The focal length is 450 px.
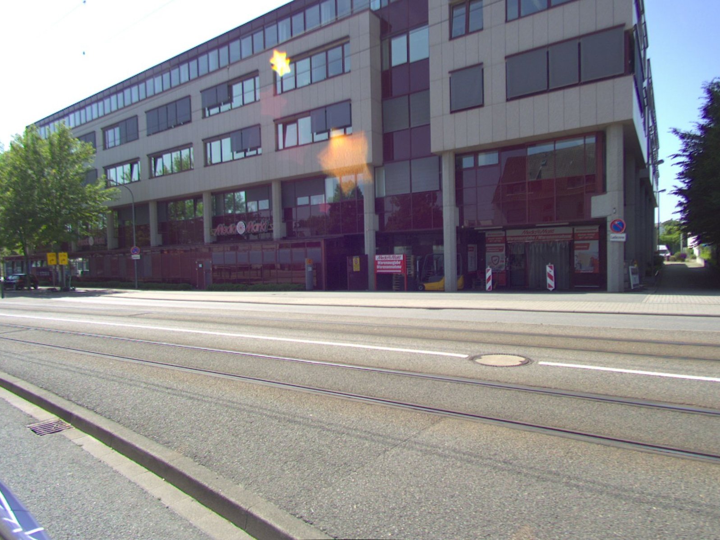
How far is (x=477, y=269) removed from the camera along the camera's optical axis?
28256 millimetres

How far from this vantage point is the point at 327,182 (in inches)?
1135

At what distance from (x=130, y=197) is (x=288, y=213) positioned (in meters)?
18.0

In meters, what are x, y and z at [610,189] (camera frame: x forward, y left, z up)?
(22.49, -12.45, 3.89)

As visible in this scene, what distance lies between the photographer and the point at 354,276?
25.0 m

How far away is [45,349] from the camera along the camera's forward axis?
7.94 metres

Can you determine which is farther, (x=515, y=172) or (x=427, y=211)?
(x=427, y=211)

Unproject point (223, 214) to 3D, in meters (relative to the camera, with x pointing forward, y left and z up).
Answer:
(34.33, 10.44, 4.15)

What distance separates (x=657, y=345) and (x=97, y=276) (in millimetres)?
44552

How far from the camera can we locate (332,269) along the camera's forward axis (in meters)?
27.2

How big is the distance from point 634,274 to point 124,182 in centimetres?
4007

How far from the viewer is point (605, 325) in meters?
9.07

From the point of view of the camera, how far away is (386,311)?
1407cm

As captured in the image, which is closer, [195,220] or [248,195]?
[248,195]

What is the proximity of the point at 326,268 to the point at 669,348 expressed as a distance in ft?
70.3

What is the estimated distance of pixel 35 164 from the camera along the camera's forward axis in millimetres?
32721

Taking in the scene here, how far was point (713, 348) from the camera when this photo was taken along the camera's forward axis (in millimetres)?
6113

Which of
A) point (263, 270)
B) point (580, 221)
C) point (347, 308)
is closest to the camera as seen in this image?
point (347, 308)

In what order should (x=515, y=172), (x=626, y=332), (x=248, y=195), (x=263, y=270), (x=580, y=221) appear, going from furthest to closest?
(x=248, y=195), (x=263, y=270), (x=515, y=172), (x=580, y=221), (x=626, y=332)

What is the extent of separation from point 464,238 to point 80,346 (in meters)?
22.0

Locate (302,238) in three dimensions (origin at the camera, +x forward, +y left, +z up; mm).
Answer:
(29934, 3852, 2032)

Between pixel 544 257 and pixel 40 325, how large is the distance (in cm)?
2393

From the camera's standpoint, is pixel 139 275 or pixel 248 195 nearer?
pixel 248 195
